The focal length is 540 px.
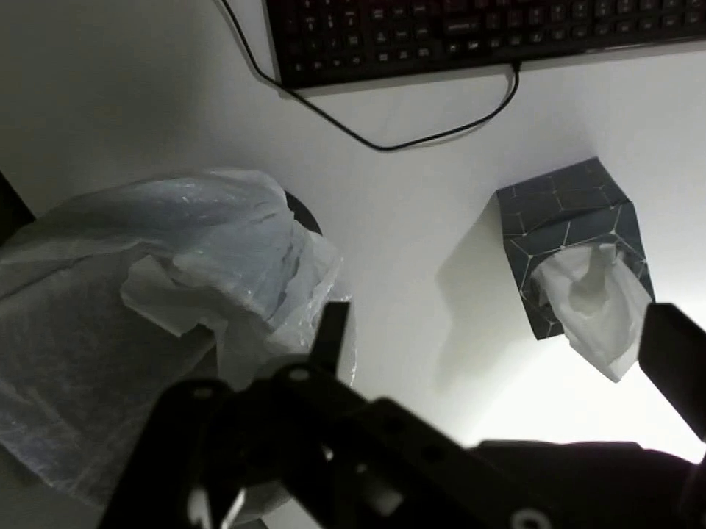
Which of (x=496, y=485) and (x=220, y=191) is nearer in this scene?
(x=496, y=485)

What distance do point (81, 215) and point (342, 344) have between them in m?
0.307

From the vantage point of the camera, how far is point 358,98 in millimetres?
550

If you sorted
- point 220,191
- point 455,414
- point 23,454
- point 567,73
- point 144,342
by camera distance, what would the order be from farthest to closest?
point 455,414
point 144,342
point 567,73
point 23,454
point 220,191

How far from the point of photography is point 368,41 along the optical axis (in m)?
0.511

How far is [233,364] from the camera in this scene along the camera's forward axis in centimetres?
60.9

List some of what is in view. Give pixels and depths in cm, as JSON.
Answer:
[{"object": "keyboard", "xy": [460, 37], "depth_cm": 49.4}, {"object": "bin", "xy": [71, 353], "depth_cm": 50.8}, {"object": "pale bag", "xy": [218, 203], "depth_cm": 40.0}]

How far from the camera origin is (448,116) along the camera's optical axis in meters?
0.544

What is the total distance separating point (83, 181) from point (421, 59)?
0.414 meters

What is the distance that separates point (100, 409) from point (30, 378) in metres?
0.068

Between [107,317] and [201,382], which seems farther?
[107,317]

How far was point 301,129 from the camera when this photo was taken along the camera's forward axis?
577mm

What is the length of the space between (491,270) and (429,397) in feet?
0.698

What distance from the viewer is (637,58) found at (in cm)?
48.9

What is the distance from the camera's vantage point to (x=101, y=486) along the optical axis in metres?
0.486

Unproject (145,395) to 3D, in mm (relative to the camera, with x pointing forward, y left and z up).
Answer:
(546, 202, -129)

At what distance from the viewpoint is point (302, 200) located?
0.616 metres

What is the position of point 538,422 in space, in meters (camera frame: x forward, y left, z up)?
(0.720, -0.254, -0.216)
